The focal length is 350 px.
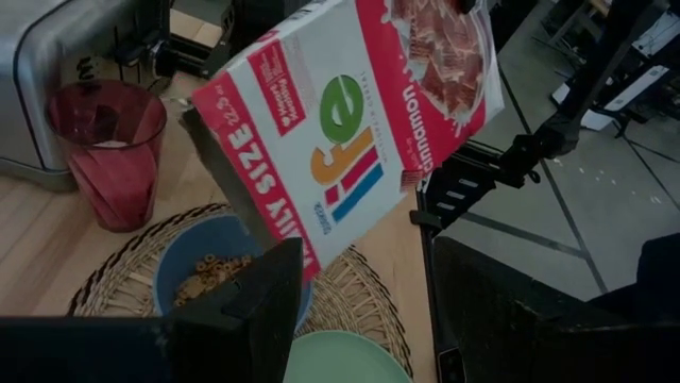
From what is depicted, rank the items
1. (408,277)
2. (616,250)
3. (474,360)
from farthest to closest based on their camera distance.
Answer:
(616,250) → (408,277) → (474,360)

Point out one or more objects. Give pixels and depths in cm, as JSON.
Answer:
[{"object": "blue bowl", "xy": [202, 279], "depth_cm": 36.8}]

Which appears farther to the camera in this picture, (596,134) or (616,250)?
(596,134)

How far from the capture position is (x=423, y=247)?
0.57 meters

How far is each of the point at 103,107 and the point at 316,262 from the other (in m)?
0.27

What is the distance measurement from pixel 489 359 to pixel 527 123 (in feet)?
12.15

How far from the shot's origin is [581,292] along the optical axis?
2.07 metres

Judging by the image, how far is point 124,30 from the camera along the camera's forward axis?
1.275 ft

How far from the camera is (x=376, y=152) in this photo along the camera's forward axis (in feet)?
0.99

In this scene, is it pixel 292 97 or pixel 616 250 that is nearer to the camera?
pixel 292 97

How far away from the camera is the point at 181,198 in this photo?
0.45 meters

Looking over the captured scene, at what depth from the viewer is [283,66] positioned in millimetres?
219

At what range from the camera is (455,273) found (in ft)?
0.29

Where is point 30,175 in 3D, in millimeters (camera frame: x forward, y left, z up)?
(378, 347, 22)

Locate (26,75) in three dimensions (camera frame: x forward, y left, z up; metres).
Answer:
(0.299, 0.278, 0.105)

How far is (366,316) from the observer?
451 millimetres

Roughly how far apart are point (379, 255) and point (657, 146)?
5010 millimetres

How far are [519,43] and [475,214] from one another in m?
3.92
